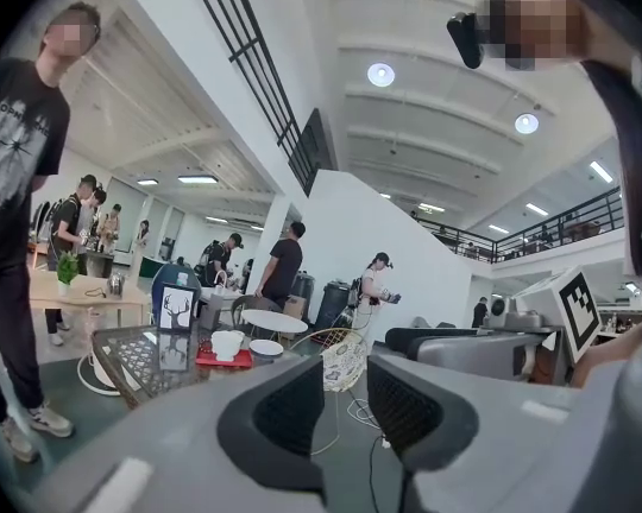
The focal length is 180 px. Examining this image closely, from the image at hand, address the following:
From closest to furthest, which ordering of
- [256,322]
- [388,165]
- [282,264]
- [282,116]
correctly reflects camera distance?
[256,322] < [282,264] < [282,116] < [388,165]

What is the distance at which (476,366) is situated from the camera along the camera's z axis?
0.062 meters

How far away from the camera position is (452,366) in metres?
0.063

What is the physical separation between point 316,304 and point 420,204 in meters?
5.085

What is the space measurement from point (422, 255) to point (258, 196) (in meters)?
3.717

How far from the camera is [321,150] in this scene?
4872 mm

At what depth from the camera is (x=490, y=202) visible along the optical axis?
13.689ft

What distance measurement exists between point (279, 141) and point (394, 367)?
344.5 centimetres

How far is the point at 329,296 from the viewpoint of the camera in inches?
115.14

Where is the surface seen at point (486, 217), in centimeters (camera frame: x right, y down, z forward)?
(537.3, -136.7, 437.6)

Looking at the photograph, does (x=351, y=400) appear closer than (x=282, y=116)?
Yes

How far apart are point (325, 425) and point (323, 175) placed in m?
4.287

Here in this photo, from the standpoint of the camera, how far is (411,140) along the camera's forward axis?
165.55 inches

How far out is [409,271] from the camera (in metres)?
3.125

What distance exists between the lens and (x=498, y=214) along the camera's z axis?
408.0 centimetres

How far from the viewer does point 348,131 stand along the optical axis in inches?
186.70

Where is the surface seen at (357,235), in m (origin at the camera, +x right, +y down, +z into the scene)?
(0.710, -0.417, 3.469)

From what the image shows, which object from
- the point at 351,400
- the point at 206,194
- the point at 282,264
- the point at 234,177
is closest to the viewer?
the point at 351,400

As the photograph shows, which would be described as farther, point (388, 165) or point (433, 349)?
point (388, 165)

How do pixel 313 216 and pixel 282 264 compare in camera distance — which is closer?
pixel 282 264

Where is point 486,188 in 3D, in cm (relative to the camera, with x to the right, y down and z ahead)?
(519.6, -230.4, 412.6)

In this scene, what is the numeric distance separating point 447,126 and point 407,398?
228.75 inches

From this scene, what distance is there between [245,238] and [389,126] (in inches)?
229.60
